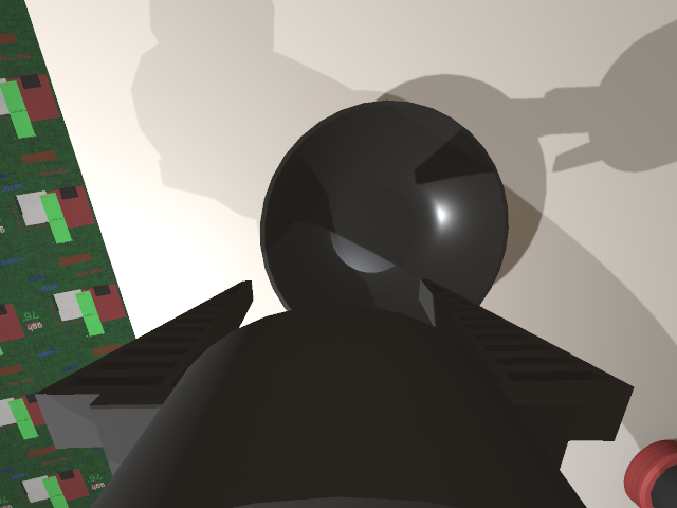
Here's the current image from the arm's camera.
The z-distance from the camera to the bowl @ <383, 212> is 25.8 cm.
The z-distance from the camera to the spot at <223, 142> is 23.8 cm.
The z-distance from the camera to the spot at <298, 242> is 23.9 cm.
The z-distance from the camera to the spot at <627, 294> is 30.7 cm.
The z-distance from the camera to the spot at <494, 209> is 22.4 cm.
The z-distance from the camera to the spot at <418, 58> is 24.4 cm.
